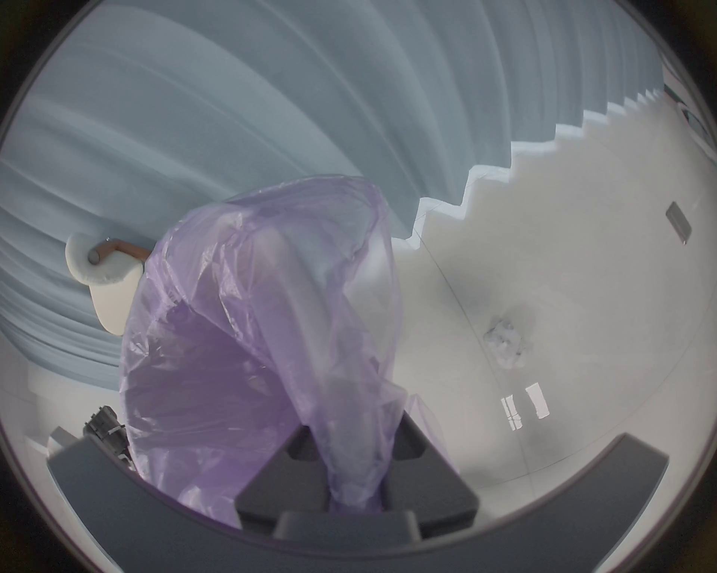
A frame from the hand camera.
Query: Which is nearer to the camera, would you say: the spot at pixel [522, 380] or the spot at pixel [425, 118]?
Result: The spot at pixel [425, 118]
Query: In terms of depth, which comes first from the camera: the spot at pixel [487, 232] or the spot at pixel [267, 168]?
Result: The spot at pixel [267, 168]
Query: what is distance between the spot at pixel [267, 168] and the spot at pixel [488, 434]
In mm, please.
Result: 786 mm
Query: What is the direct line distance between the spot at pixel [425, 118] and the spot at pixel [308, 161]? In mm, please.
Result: 250 mm
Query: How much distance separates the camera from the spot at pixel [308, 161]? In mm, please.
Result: 354 mm
